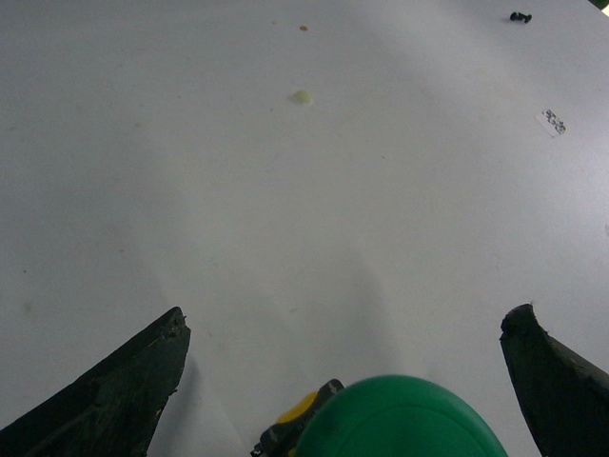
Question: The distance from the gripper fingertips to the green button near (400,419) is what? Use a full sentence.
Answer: Distance from the claw tips to the green button near (400,419) is estimated at 34 millimeters.

